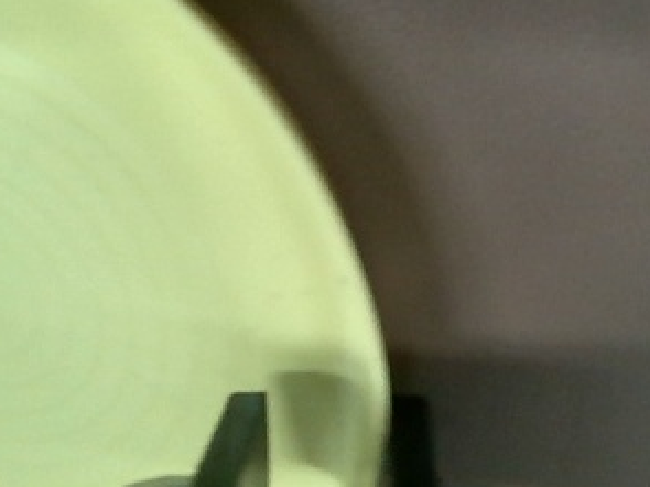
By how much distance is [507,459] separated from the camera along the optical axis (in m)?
0.158

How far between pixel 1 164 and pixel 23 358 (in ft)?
0.138

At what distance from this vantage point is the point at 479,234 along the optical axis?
5.46 inches

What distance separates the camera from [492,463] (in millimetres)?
160

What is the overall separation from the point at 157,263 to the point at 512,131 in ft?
0.218

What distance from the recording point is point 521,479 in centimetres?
16.0

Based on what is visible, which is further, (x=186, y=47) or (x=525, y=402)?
(x=525, y=402)

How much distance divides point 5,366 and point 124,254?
1.67 inches

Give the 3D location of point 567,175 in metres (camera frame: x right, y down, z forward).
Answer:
(0.038, -0.011, 0.130)

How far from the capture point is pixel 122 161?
0.145 metres

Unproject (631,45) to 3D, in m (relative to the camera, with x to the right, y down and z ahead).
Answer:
(0.044, -0.029, 0.118)

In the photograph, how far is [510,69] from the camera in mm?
124

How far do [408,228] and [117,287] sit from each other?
0.055 m

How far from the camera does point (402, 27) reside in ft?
0.414

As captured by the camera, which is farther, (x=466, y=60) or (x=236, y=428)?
(x=236, y=428)

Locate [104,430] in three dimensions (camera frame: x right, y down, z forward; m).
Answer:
(-0.043, 0.036, 0.177)

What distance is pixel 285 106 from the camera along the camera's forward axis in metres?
0.138

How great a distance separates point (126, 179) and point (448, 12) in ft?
0.202

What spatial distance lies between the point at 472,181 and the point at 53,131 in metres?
0.071

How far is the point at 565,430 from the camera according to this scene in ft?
0.498
